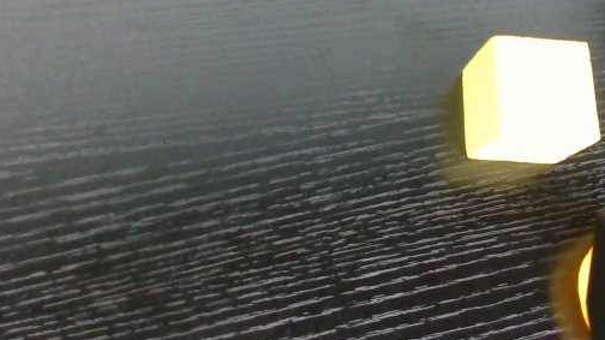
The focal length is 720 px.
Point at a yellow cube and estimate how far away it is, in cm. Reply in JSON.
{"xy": [528, 85], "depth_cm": 25.4}
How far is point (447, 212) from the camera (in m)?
0.269
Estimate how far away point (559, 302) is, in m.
0.264
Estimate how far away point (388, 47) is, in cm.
29.1
